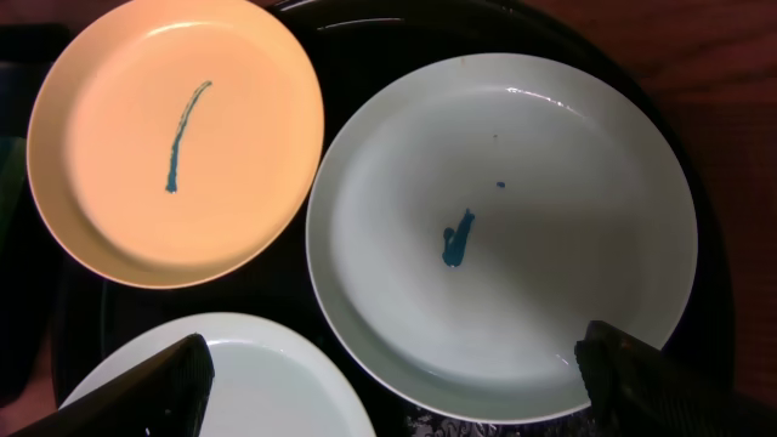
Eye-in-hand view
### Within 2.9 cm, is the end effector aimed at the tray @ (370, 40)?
no

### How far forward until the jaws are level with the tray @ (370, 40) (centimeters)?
approximately 20.6 cm

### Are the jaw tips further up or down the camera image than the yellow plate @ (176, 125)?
down

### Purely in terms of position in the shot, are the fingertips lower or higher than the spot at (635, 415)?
higher

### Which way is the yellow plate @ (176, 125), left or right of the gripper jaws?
left

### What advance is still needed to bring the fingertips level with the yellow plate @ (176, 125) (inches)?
approximately 7.1 in

